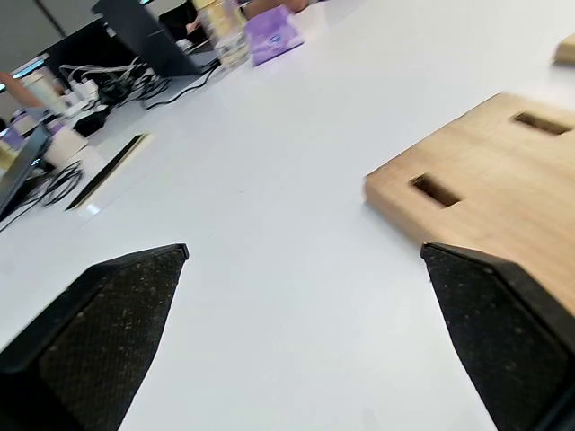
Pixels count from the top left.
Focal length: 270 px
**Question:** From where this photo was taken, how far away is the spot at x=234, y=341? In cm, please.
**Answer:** Approx. 19.9 centimeters

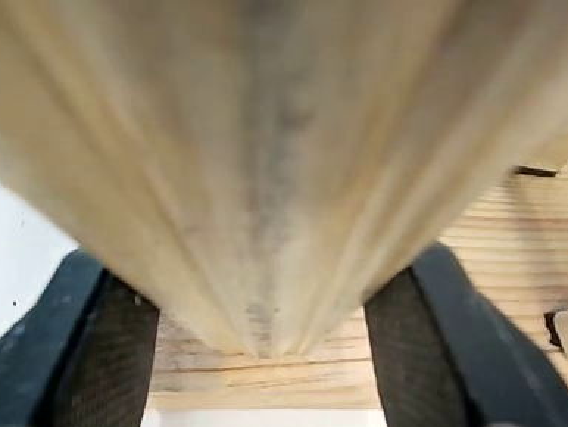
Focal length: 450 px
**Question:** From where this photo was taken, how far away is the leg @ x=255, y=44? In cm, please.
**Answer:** Approx. 4.4 centimeters

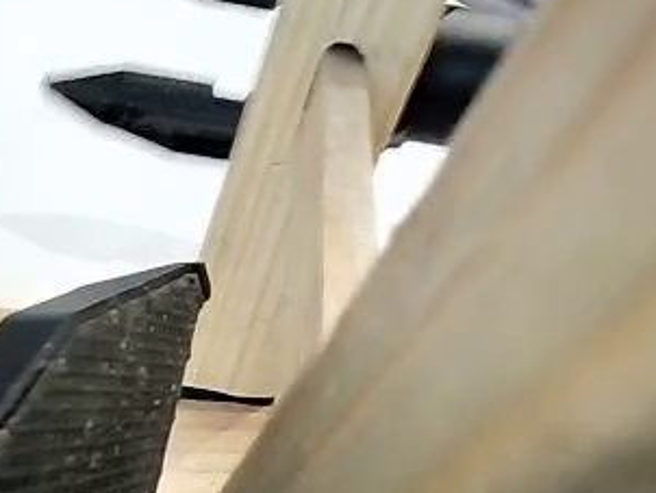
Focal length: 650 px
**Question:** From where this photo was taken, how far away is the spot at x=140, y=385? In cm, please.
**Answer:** Approx. 8.4 centimeters

